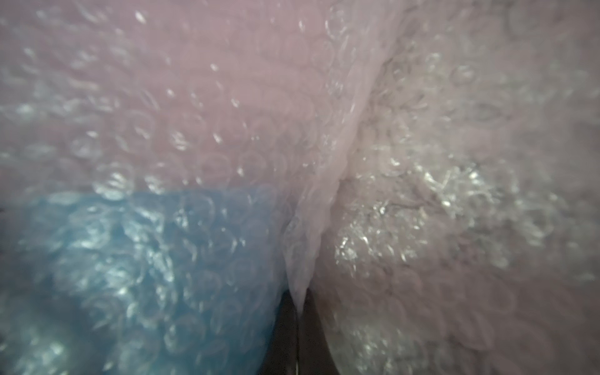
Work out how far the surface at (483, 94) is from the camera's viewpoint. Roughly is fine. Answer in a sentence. The camera's distance to the surface at (483, 94) comes out to 61 millimeters.
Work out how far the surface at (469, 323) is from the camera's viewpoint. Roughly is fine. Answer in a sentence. The camera's distance to the surface at (469, 323) comes out to 63 millimeters.
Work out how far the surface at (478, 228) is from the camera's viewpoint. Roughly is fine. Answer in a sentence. The camera's distance to the surface at (478, 228) comes out to 62 millimeters.
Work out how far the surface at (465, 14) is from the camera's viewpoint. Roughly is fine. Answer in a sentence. The camera's distance to the surface at (465, 14) comes out to 63 millimeters.
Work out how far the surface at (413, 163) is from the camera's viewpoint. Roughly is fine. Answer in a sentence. The camera's distance to the surface at (413, 163) comes out to 72 millimeters.
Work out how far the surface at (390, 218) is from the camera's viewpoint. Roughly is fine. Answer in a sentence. The camera's distance to the surface at (390, 218) comes out to 76 millimeters.
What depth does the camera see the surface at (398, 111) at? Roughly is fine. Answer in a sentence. The distance from the camera to the surface at (398, 111) is 74 millimeters.
